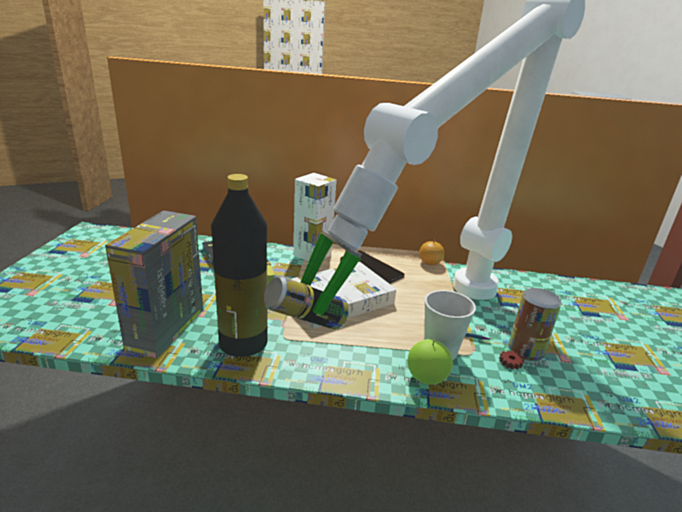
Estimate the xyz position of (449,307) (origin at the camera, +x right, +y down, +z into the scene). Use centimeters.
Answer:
(20.1, 9.5, 86.2)

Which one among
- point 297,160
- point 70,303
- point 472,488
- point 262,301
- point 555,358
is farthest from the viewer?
point 472,488

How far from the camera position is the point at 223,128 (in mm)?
1366

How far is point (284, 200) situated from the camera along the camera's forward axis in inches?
56.83

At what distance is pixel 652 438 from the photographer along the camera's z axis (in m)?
0.71

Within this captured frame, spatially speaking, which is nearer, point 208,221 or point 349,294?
point 349,294

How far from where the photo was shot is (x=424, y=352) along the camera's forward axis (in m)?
0.76

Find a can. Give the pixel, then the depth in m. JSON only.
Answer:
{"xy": [534, 323], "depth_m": 0.819}

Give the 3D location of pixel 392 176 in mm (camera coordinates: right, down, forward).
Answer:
(75, -116, 678)

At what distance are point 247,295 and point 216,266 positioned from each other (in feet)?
0.23

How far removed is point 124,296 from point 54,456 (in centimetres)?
108.6

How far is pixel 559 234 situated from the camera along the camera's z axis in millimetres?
1390

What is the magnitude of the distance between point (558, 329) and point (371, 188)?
55.4cm

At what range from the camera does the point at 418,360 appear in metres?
0.76

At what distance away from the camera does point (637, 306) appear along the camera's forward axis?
1.06m

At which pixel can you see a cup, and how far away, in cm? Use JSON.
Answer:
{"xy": [444, 324], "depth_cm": 78.9}

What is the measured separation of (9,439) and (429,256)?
58.56 inches

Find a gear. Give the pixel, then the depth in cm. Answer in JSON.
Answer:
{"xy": [511, 359], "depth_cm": 83.9}

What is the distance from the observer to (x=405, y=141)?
64.5 centimetres

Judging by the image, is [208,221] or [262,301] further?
[208,221]
